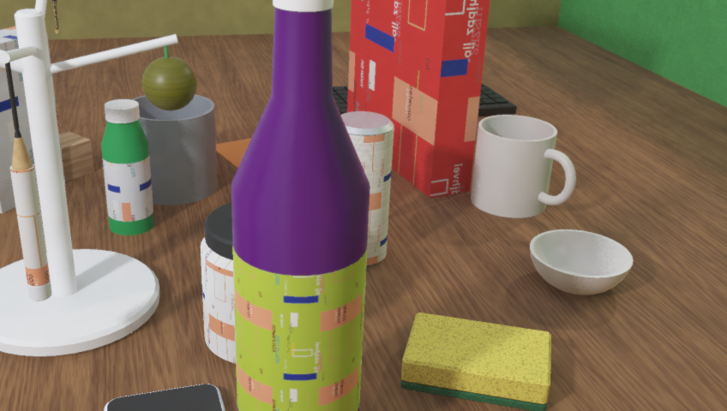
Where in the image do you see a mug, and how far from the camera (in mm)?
(517,166), 838 mm

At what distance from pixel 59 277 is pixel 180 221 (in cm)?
18.3

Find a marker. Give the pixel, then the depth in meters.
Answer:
(30, 222), 0.526 meters

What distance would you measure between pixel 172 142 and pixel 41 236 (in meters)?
0.30

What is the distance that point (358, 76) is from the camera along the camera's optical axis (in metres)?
1.01

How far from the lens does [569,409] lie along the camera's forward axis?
583mm

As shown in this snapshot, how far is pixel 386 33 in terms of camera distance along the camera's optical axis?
929 mm

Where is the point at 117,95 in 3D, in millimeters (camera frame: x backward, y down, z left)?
(-1170, -155, 347)

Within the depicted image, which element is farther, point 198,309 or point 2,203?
point 2,203

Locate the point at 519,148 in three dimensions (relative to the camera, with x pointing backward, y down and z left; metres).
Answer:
(-0.830, -0.057, -0.156)

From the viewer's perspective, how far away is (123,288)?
67.8cm

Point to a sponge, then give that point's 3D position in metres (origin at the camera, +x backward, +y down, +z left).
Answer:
[478,361], at (-0.587, 0.110, -0.081)

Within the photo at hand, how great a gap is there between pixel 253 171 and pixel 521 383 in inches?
10.17

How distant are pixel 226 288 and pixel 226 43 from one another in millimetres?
951

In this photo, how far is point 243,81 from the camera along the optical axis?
125.5 centimetres

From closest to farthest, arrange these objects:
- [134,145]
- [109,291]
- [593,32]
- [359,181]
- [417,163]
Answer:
[359,181] → [109,291] → [134,145] → [417,163] → [593,32]

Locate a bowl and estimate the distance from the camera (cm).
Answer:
(579, 260), 76.6 cm

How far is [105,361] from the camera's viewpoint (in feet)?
2.00

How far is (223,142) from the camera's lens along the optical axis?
1022mm

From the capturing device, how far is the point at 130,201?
2.549 feet

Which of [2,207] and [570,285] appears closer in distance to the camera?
[570,285]
